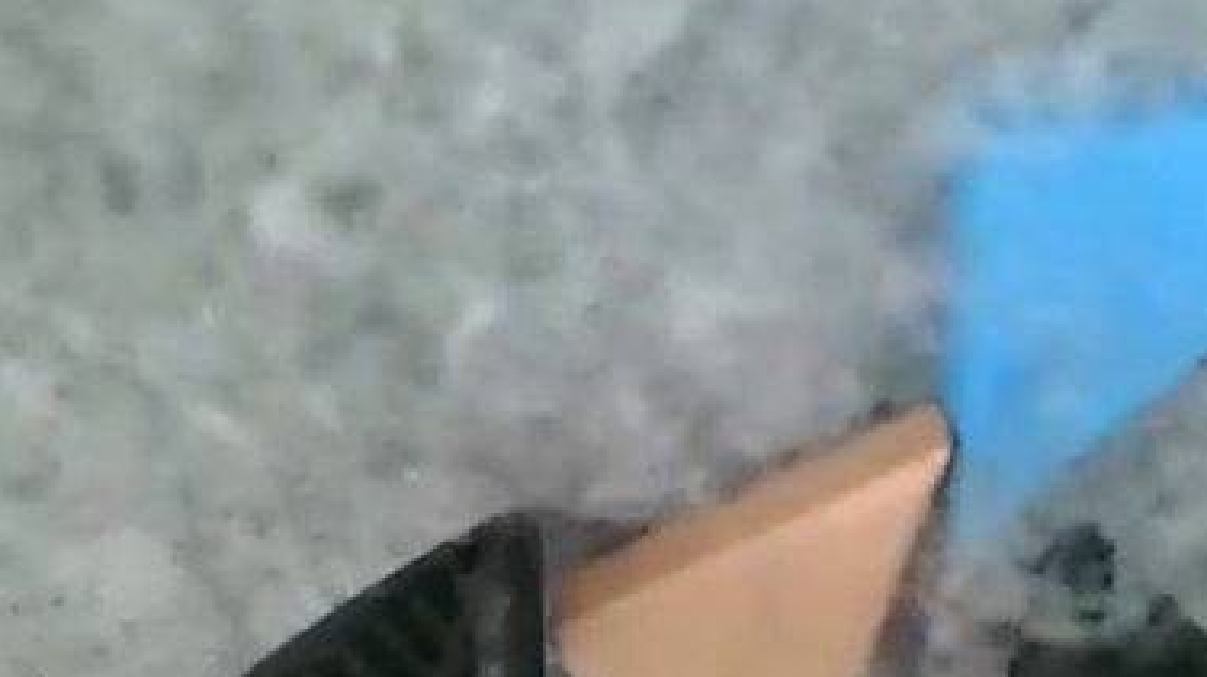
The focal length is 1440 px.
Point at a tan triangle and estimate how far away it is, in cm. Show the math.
Location: (723, 636)
Endpoints: (610, 555), (867, 655)
Size in pixels = √((867 − 610)² + (655 − 555)²) = 276 px
Actual size ≈ 2.2 cm
Depth = focal length × actual size ÷ size in pixels = 1440 × 2.2 ÷ 276 = 11.5 cm
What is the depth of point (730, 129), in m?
0.099
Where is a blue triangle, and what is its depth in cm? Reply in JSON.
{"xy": [1121, 245], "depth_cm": 9.6}
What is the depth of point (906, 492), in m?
0.105
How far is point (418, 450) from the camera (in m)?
0.115
